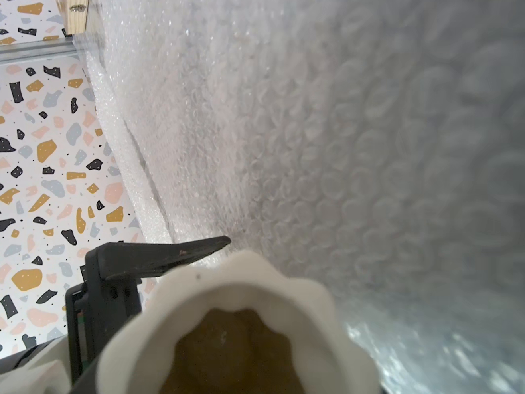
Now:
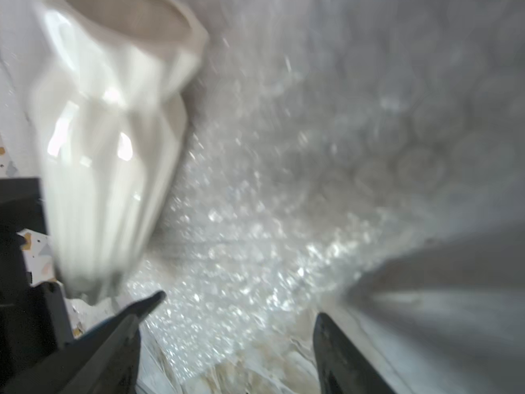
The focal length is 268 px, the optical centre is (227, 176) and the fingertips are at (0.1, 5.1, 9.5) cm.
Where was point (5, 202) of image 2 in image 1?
[127, 272]
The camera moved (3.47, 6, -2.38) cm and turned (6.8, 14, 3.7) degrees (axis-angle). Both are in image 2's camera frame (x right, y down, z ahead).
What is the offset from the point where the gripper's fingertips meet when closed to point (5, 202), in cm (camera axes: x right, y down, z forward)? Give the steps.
Same point in image 1: (127, 272)
Lens distortion: small
Without the rotation = (127, 272) rotated by (-6.8, -14, -3.7) degrees = (43, 336)
Disparity in y = 336 - 202 = 134 px
Pixels from centre = 336 - 176 = 160 px
Depth = (focal length * move down - pixels from centre * move ahead) / disparity = (268 * 6 - 160 * (-2.38)) / 134 = (1608 - (-380.8)) / 134 = 1988.8 / 134 = 14.8 cm
Right of the camera ≈ -12.3 cm
Down from the camera ≈ 1.3 cm
Offset = (right, down, depth) - fingertips = (-12.3, 1.3, 14.8) - (0.1, 5.1, 9.5) = (-12.4, -3.8, 5.3) cm
Would the fingertips close on that exact spot? no
